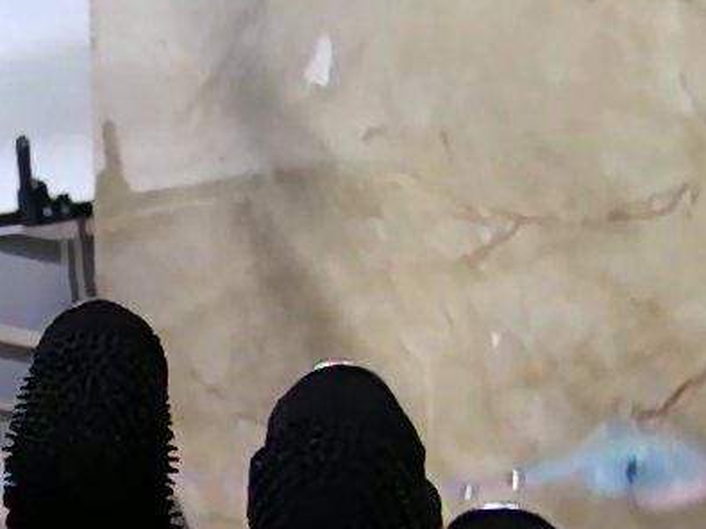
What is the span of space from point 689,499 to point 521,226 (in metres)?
0.09

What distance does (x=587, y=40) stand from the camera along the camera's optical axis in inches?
11.18

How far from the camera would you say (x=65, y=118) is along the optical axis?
1599mm

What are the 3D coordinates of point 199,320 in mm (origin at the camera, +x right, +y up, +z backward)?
(-95, -34, -625)

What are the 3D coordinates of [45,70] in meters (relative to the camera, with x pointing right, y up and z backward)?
(-0.480, 0.315, -1.546)

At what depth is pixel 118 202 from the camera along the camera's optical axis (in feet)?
2.64

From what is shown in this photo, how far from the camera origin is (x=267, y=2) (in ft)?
1.53

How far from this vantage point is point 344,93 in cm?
40.7

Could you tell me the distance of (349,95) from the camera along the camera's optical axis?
0.40m

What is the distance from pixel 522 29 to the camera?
1.008 ft

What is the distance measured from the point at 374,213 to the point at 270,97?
108 millimetres

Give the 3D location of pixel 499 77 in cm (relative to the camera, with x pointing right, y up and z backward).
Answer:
(3.8, 5.2, -31.9)

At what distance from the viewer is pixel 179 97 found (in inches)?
23.83

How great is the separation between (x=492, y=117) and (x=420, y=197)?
4.8 centimetres

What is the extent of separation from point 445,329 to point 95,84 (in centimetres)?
54.5

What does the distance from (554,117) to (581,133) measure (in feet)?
0.04

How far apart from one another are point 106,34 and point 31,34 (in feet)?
2.68

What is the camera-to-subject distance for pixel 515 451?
1.078ft
